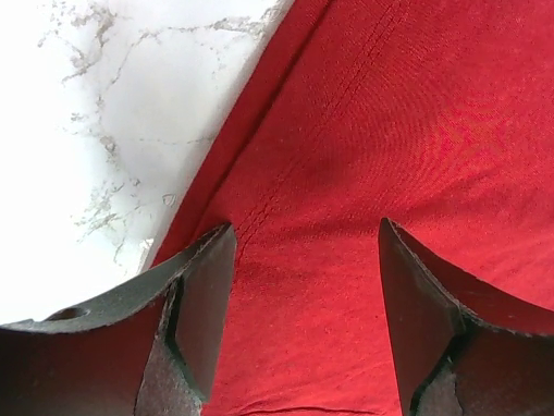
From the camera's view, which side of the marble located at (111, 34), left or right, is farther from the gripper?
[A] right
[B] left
B
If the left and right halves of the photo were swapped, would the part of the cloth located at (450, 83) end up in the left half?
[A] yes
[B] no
A
